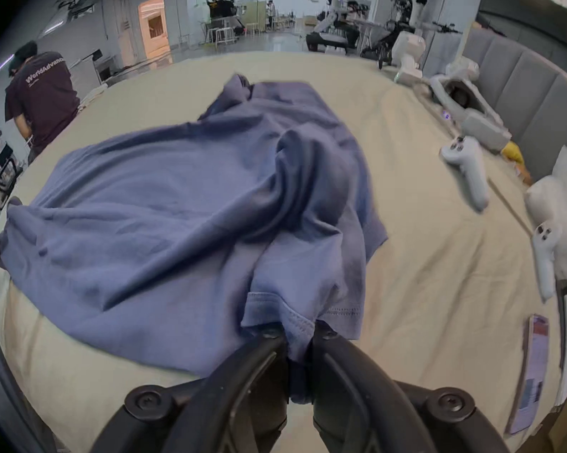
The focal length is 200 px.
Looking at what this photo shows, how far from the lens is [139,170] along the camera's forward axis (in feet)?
0.663

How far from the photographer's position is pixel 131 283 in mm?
133

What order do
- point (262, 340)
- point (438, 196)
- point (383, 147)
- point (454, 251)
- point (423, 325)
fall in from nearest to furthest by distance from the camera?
point (262, 340) → point (423, 325) → point (454, 251) → point (438, 196) → point (383, 147)

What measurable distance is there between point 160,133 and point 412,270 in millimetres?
329

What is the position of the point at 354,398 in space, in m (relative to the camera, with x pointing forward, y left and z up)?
(0.047, -0.021, -0.056)

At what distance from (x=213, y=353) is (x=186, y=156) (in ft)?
0.662

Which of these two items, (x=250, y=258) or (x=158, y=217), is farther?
(x=158, y=217)

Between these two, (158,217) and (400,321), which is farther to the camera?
(158,217)

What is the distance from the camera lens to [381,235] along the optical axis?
0.545ft

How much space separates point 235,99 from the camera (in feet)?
0.745

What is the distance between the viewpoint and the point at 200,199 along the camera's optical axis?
17.9 centimetres

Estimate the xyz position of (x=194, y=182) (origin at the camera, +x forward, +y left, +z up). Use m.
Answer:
(0.190, 0.091, 0.044)

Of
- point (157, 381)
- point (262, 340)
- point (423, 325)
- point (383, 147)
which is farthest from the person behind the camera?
point (383, 147)

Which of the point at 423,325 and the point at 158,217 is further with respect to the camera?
the point at 158,217

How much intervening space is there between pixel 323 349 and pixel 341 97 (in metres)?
0.402

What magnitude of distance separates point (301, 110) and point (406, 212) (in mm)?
176

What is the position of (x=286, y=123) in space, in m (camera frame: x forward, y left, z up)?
(0.222, -0.001, 0.122)

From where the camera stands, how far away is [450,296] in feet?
0.441

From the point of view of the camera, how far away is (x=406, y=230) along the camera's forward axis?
17.1 centimetres

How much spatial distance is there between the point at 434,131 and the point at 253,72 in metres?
0.438

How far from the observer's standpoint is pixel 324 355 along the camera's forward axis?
0.071 meters

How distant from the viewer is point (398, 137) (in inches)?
10.09

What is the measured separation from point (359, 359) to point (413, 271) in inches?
4.75
